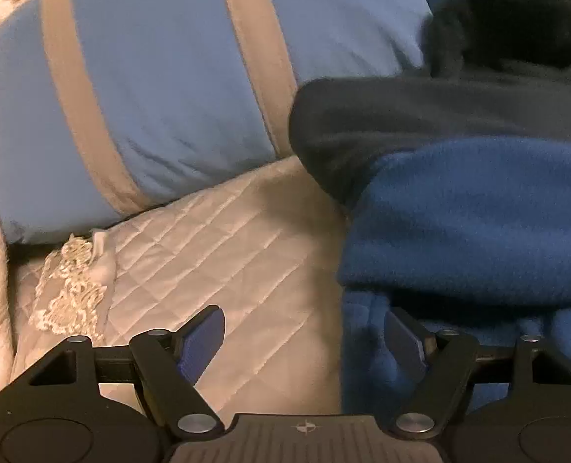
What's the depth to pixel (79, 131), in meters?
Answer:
It's about 0.342 meters away.
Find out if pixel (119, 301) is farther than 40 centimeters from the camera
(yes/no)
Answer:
No
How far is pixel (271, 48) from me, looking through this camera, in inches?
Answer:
12.5 inches from the camera.
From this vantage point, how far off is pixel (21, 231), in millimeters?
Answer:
I'd estimate 382 millimeters.
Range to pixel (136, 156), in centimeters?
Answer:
I'd say 35.9 centimeters.
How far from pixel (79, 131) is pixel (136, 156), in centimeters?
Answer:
Around 7.4 centimeters.
